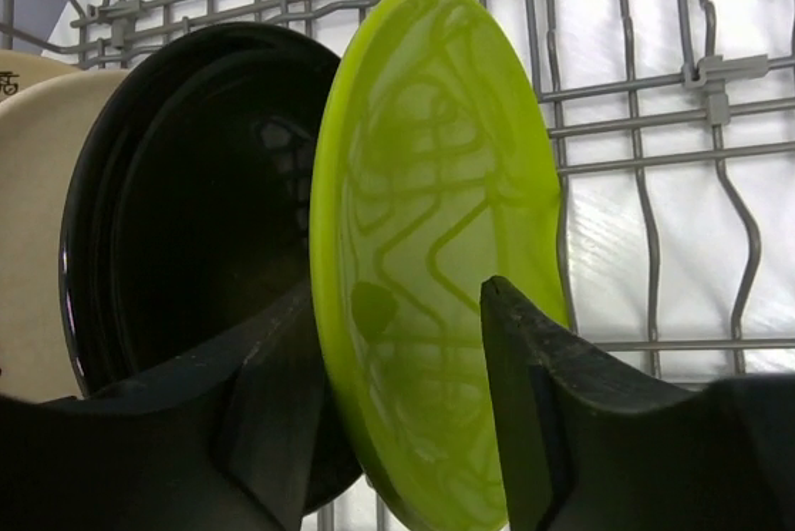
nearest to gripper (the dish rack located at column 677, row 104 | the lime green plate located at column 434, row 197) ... lime green plate
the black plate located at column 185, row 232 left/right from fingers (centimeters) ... 5.6 left
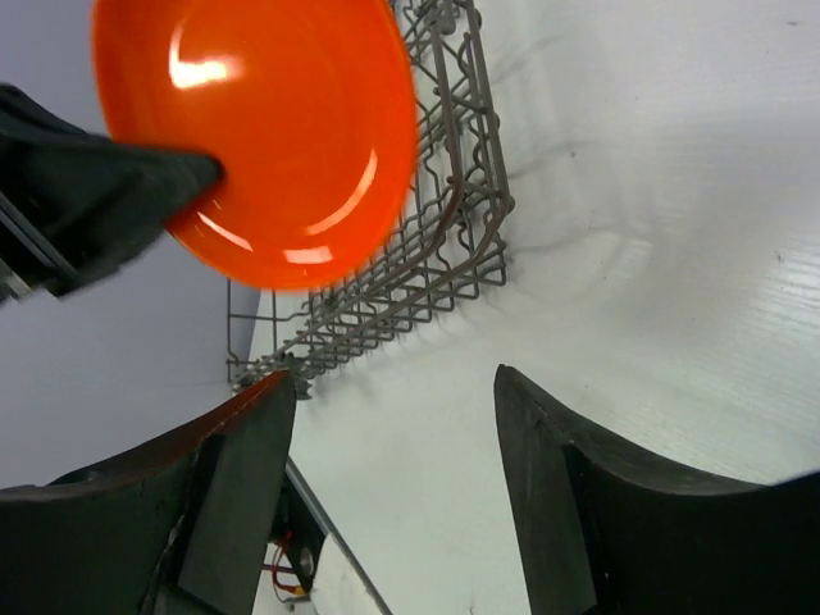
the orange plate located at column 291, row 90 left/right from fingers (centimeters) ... 4.3 left
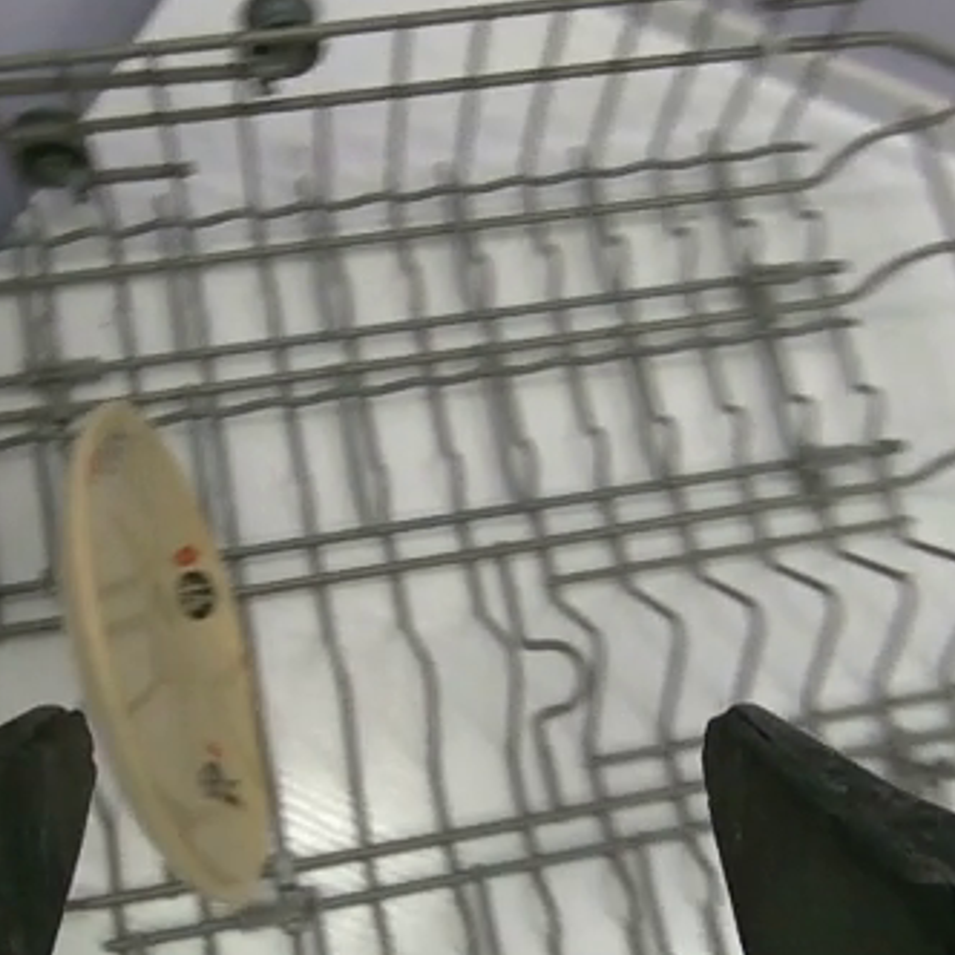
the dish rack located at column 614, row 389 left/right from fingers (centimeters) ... 7.8 right
